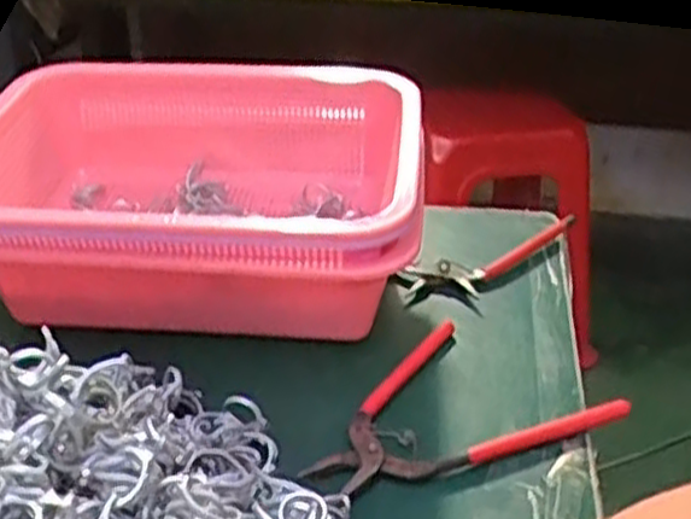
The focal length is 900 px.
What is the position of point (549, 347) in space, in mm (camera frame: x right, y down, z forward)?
(115, 49, 510)

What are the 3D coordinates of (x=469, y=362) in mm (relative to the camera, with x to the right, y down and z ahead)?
(69, 57, 498)

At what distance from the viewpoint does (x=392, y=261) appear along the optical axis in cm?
46.6

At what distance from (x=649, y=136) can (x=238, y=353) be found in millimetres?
1249

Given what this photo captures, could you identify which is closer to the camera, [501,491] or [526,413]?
[501,491]

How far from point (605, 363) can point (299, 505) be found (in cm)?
126.4

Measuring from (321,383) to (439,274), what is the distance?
119 millimetres

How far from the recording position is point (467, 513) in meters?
0.405

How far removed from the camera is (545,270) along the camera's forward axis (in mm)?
576

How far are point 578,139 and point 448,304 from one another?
2.813 ft

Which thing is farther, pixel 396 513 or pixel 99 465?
pixel 396 513

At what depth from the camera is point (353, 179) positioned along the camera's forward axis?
0.589 metres

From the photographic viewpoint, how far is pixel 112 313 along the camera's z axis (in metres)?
0.510

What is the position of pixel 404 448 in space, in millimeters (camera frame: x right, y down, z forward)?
(29, 91, 435)

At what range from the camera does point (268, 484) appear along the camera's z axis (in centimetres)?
39.1

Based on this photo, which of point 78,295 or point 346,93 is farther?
point 346,93

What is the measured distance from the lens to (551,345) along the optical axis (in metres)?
0.510

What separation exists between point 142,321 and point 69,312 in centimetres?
4.3

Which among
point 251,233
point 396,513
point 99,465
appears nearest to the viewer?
point 99,465

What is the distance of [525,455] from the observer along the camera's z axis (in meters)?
0.433

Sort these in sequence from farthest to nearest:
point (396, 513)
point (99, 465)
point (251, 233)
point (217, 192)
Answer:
point (217, 192)
point (251, 233)
point (396, 513)
point (99, 465)

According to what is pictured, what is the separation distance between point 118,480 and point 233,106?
1.029ft

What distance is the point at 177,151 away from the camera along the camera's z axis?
61.3cm
